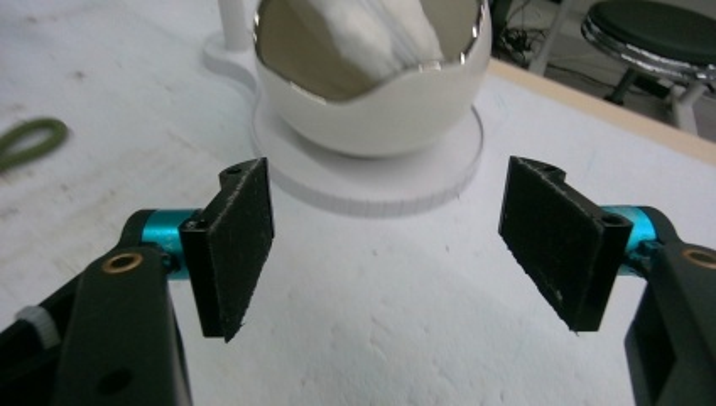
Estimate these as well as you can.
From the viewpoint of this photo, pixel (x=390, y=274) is 196 mm away.
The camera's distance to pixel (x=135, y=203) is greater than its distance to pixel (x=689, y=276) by 149 mm.
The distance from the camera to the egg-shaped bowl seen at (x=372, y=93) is 169 mm.
